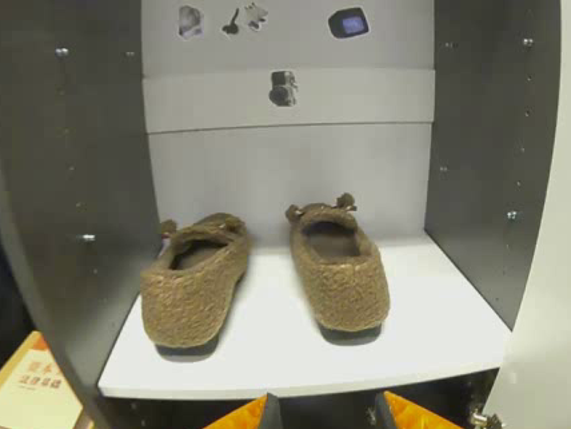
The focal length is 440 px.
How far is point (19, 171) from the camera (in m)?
0.194
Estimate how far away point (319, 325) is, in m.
0.364
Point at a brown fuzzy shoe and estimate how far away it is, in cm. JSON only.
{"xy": [338, 257], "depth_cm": 36.0}
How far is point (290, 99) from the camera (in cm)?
48.1
